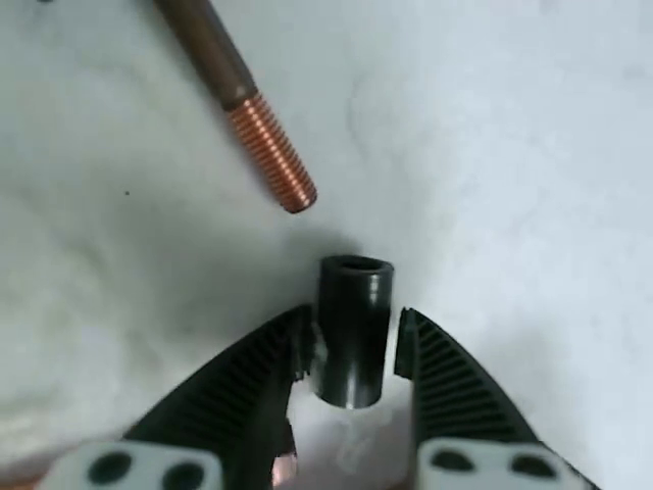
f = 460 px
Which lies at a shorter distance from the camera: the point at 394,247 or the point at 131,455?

the point at 131,455

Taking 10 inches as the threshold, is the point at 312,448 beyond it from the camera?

no

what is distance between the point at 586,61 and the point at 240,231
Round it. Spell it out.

four inches

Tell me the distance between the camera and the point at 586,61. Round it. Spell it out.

five inches

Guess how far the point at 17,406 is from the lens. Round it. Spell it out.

five inches

